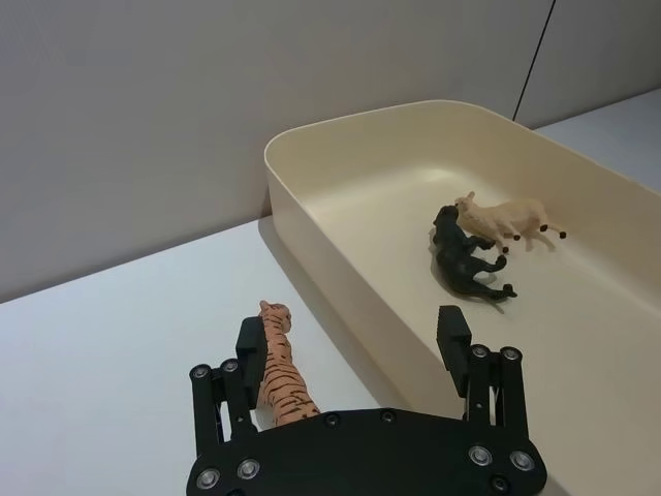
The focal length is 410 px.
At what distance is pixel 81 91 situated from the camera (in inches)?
9.30

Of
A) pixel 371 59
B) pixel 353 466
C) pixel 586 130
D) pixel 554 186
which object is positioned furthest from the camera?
pixel 586 130

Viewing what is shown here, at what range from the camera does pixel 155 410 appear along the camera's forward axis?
23.9 centimetres

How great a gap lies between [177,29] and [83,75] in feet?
0.200

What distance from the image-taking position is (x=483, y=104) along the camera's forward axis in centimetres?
46.6

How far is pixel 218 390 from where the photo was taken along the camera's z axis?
15.1 centimetres

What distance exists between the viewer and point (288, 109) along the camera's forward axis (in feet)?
1.061

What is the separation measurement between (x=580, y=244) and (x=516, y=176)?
0.088 meters

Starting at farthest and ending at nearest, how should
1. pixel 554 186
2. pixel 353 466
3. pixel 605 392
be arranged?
1. pixel 554 186
2. pixel 605 392
3. pixel 353 466

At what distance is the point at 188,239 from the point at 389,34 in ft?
0.789

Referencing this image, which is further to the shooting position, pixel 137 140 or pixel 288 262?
pixel 288 262

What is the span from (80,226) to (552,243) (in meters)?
0.402

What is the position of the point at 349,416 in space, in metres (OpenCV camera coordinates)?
(0.006, 0.049, 0.120)

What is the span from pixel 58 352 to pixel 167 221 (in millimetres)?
121

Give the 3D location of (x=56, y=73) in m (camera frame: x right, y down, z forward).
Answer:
(-0.153, -0.098, 0.224)

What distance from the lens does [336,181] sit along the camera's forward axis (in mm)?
382

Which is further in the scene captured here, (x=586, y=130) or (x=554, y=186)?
(x=586, y=130)

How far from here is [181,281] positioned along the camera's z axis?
1.019 ft

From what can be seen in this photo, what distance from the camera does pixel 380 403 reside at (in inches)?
10.39

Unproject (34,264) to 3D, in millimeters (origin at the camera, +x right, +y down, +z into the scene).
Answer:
(-208, 10, 284)

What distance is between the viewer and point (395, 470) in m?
0.104

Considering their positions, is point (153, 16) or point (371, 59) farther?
point (371, 59)

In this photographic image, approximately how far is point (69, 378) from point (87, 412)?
0.026 meters
